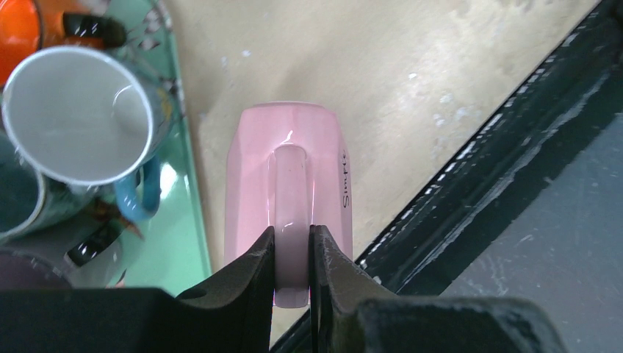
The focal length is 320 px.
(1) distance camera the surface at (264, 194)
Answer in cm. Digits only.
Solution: 16.7
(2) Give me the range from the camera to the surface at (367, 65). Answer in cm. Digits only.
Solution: 31.0
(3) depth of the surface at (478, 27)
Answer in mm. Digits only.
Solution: 316
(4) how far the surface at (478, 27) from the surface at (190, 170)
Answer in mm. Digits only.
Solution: 319
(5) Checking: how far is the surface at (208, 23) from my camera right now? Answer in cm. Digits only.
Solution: 28.0
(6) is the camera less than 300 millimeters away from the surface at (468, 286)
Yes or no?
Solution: No
